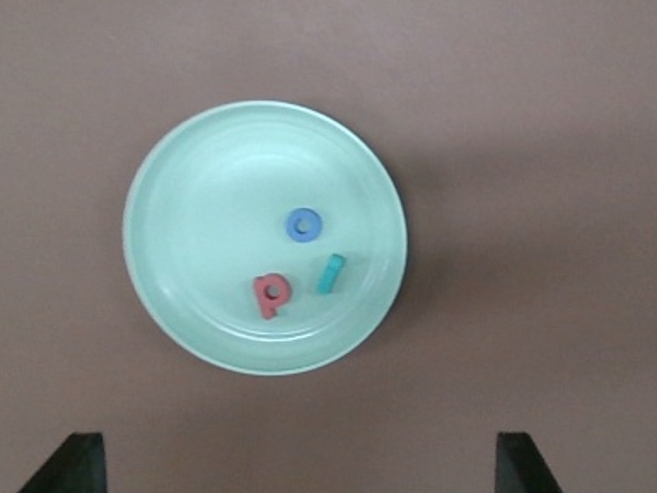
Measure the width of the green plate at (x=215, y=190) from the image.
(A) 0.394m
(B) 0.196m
(B) 0.196m

